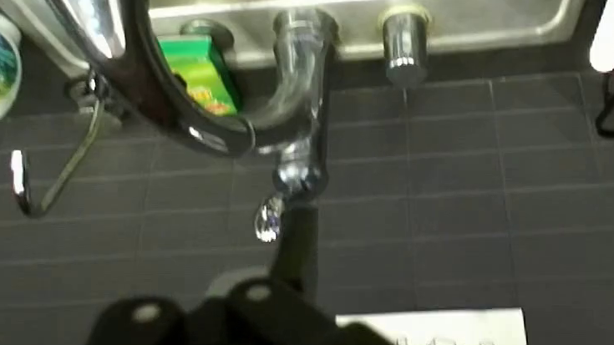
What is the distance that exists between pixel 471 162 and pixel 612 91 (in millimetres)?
183

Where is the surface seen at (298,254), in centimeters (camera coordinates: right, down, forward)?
(-0.2, 1.7, 13.1)

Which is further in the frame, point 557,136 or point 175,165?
point 175,165

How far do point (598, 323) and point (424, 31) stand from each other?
13.96 inches

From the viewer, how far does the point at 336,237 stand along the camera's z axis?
71.8cm

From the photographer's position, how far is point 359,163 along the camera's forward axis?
0.747m

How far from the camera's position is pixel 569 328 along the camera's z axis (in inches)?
24.43

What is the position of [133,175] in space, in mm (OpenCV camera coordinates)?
(-218, 3, 807)

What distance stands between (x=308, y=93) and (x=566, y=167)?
32.5 centimetres

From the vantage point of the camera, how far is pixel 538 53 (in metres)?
0.716

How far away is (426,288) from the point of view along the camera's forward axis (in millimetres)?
672

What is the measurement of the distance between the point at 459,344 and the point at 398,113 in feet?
0.946

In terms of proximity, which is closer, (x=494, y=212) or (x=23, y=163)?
(x=494, y=212)

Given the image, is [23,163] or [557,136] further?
[23,163]

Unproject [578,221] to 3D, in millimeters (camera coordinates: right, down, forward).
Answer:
(303, 55, 658)

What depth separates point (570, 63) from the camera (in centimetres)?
72.2

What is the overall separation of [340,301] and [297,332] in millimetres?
602

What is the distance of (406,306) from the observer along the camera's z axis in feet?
2.199

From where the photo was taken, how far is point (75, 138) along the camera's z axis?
0.844 meters

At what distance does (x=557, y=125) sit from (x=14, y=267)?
0.680 meters

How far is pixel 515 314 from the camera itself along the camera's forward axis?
63.9cm
